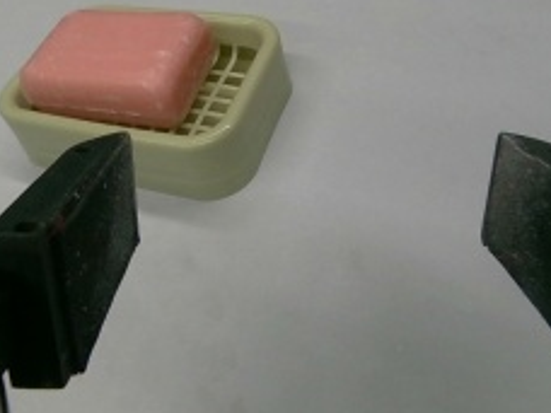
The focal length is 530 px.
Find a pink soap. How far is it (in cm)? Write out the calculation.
Location: (117, 68)
Edges: (25, 64), (206, 71)
Size in the image = √((206 - 25)² + (71 - 64)²) = 181 px
Real size ≈ 8.1 cm
Distance = focal length · real size / size in the image = 530 · 8.1 / 181 = 23.7 cm
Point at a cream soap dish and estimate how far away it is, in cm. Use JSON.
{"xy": [194, 158], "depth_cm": 20.6}
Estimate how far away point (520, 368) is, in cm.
16.4
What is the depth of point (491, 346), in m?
0.169
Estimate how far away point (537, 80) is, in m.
0.237
